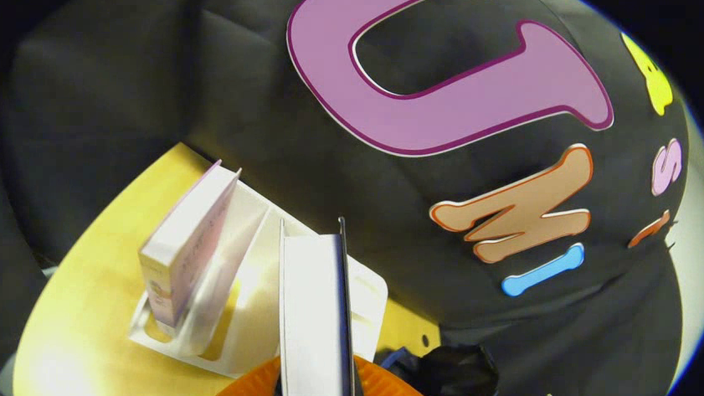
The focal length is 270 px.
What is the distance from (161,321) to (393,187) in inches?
15.77

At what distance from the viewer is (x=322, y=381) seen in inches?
3.54

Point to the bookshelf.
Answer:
(258, 306)

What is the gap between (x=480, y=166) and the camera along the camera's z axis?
393 mm

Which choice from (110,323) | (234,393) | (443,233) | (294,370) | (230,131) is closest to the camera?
(234,393)

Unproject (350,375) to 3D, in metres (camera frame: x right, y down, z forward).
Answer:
(0.001, 0.087, 0.093)

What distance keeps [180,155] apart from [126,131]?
0.490ft

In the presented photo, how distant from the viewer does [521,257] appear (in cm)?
56.6

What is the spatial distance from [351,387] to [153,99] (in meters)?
0.52

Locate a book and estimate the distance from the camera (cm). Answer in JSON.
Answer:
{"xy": [314, 340], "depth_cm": 10.5}

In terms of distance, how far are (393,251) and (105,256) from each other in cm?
58.7

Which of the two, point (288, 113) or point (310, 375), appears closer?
point (310, 375)

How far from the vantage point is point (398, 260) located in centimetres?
62.3

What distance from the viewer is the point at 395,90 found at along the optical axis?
0.29m

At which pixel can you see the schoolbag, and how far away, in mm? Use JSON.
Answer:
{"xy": [454, 373], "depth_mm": 482}

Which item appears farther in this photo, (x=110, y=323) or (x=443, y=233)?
(x=443, y=233)

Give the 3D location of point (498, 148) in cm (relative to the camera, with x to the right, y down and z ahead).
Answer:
(22.6, -9.6, 36.6)

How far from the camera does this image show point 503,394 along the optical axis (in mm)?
775

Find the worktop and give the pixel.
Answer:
[72, 356]

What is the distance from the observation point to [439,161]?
39.4 cm

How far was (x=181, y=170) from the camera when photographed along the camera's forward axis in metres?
0.49
